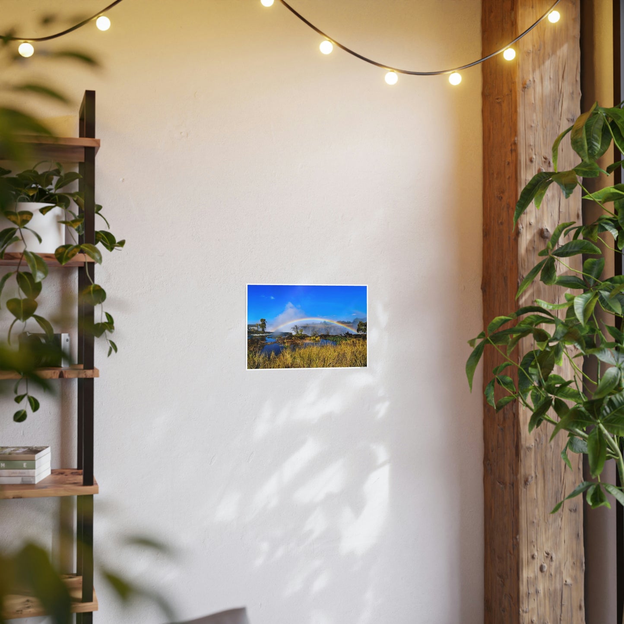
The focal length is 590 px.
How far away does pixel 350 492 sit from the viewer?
3.00 m

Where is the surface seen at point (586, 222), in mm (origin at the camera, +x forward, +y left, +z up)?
(3096, -1439, 471)

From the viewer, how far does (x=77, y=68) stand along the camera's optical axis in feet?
8.59

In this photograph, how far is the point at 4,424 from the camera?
2.56m

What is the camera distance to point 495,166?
3.14m

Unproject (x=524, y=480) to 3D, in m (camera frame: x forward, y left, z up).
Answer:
(2.87, -1.04, -0.82)

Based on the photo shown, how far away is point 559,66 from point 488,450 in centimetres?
202

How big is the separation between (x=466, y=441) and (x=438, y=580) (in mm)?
740

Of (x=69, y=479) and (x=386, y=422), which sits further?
(x=386, y=422)

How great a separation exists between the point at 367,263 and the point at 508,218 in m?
0.75

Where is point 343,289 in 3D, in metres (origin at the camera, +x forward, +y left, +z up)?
(3.03, -0.16, 0.12)

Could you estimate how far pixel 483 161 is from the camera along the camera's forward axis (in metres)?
3.25

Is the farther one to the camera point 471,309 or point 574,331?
point 471,309

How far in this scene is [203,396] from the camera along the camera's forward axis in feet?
9.24

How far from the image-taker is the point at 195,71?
284cm

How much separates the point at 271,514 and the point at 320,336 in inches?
35.5

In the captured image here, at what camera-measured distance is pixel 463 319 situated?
3211 millimetres

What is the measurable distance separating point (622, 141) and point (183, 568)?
2511 millimetres

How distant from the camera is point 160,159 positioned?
9.18 ft

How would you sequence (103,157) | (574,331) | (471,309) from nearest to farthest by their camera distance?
(574,331), (103,157), (471,309)

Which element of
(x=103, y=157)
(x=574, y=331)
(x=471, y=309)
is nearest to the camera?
(x=574, y=331)

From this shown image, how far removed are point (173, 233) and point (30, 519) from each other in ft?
5.57

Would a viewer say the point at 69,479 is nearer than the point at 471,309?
Yes
